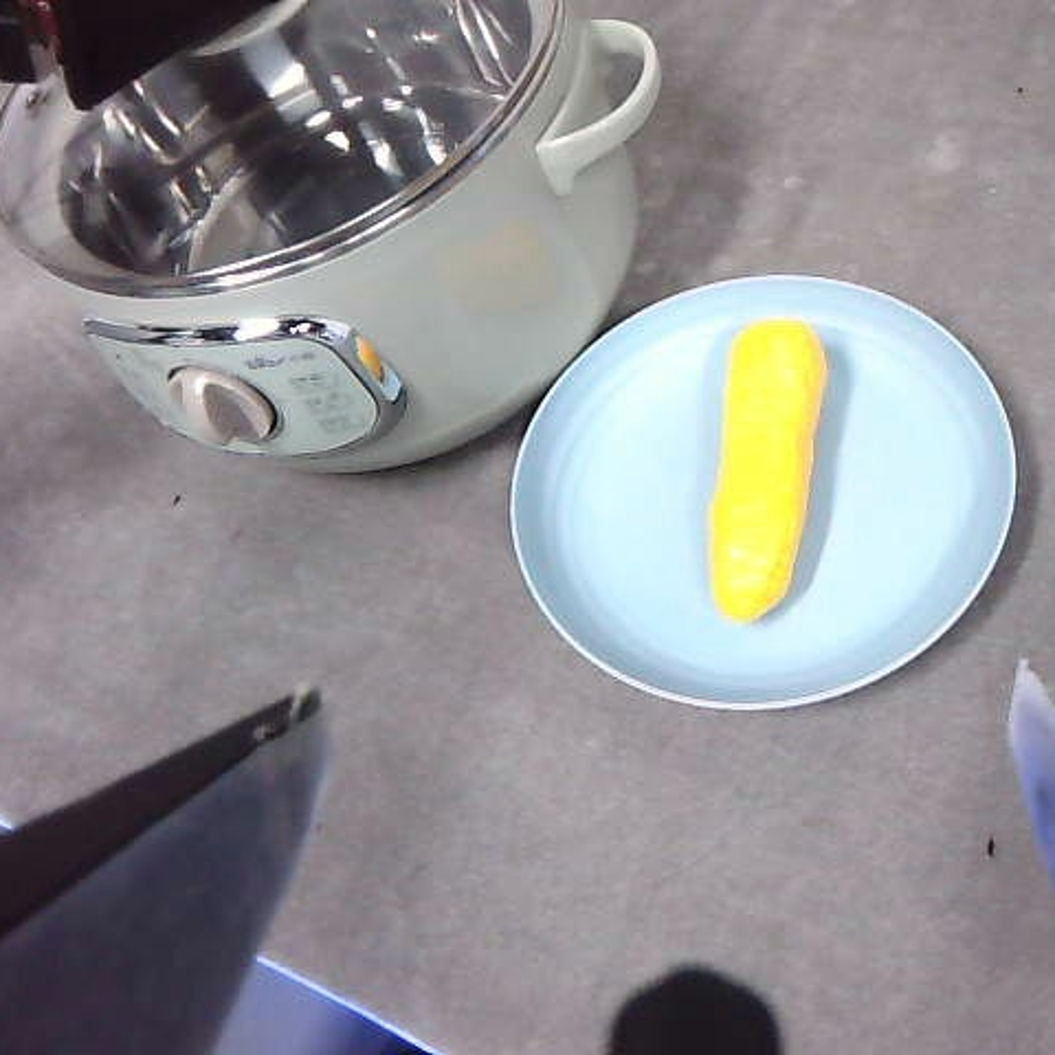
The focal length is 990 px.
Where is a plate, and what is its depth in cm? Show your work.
Pixel: (620, 506)
Endpoints: (520, 563), (1011, 423)
Apparent size = √((1011 - 520)² + (563 - 423)²) = 511 px
True size ≈ 19.9 cm
Depth = focal length · true size / apparent size = 990 · 19.9 / 511 = 38.6 cm
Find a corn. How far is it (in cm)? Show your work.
Pixel: (770, 467)
Endpoints: (718, 464), (812, 476)
Apparent size = √((812 - 718)² + (476 - 464)²) = 95 px
True size ≈ 3.6 cm
Depth = focal length · true size / apparent size = 990 · 3.6 / 95 = 37.5 cm
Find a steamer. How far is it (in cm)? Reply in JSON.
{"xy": [511, 264], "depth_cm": 37.7}
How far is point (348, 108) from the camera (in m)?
0.48
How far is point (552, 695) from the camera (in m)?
0.39
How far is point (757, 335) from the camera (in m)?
0.40
